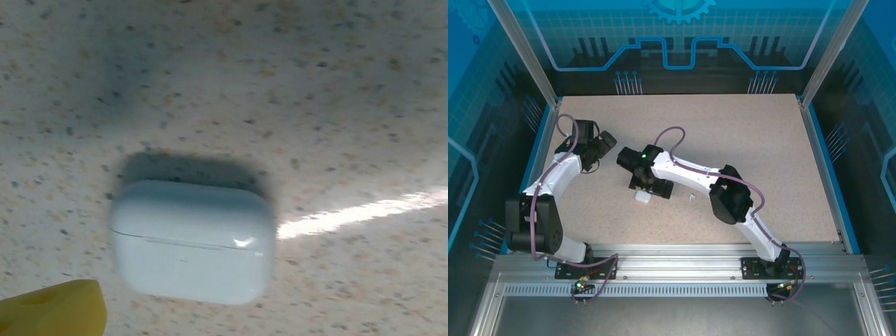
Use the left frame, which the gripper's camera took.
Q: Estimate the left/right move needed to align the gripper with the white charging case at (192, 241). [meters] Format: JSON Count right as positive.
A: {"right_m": -0.030}
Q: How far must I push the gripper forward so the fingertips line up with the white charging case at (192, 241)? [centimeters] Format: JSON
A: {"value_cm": 3.4}
